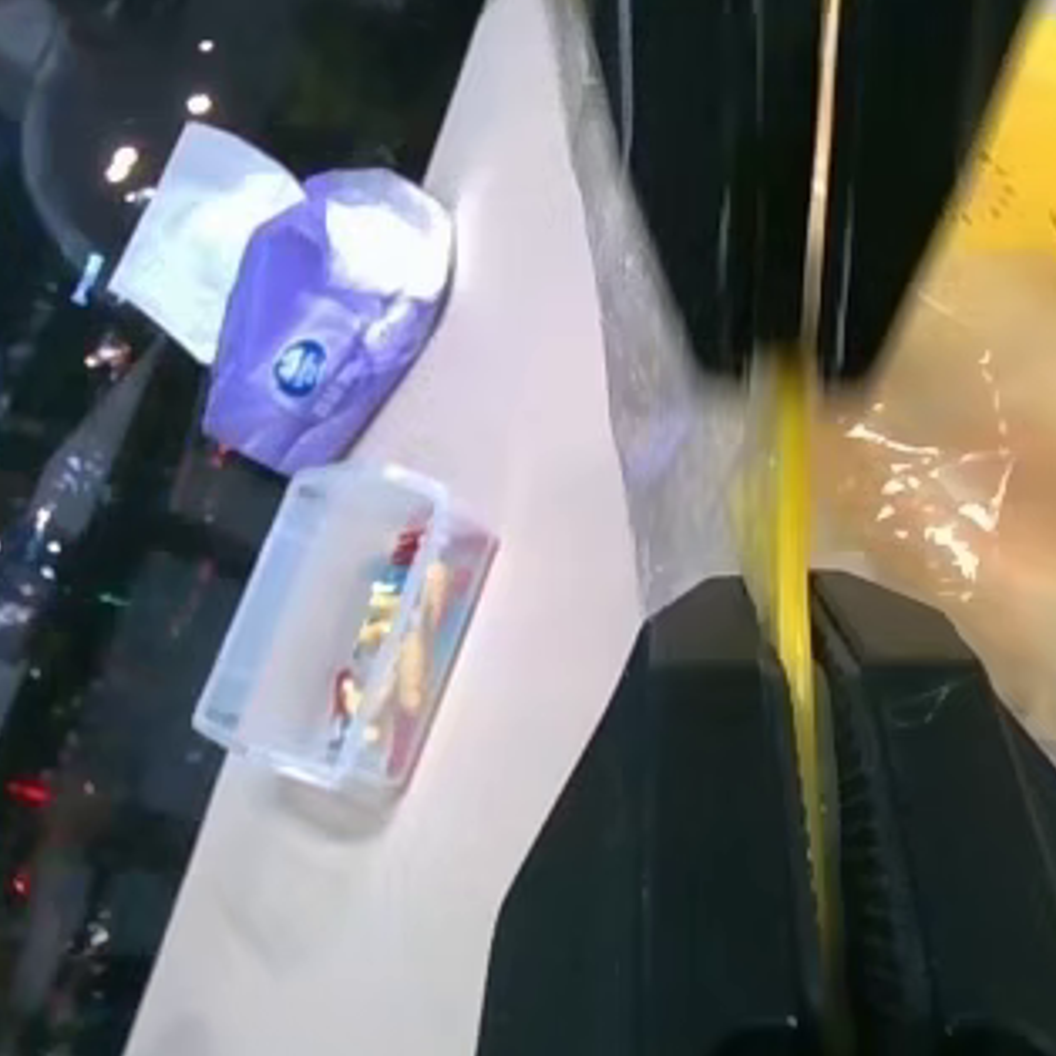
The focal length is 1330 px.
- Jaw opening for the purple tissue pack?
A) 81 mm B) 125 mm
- A
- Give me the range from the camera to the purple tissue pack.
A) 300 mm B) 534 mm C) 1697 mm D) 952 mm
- B
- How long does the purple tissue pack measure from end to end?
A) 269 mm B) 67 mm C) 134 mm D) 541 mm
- C
